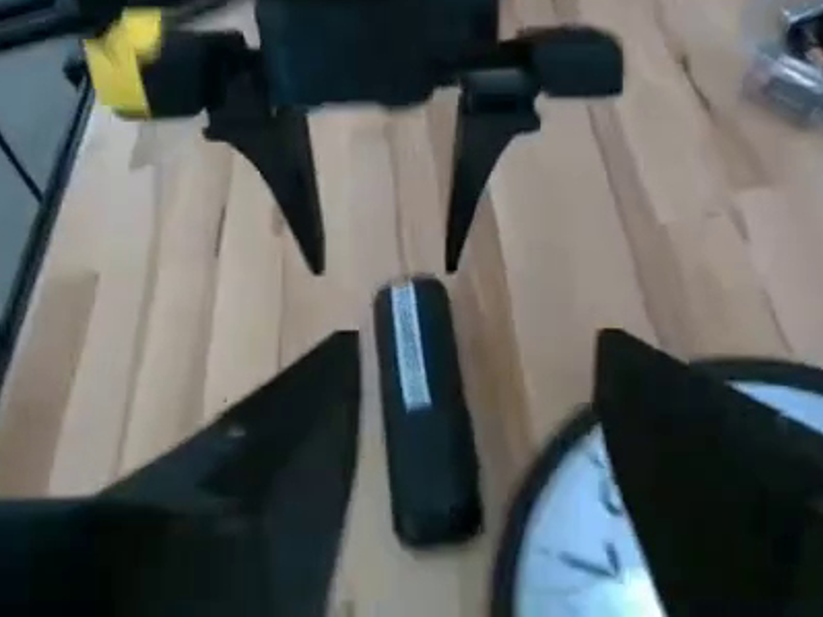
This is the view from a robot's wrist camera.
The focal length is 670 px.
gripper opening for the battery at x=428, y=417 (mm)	40
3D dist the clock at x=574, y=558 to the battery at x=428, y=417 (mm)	89
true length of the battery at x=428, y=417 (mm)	134
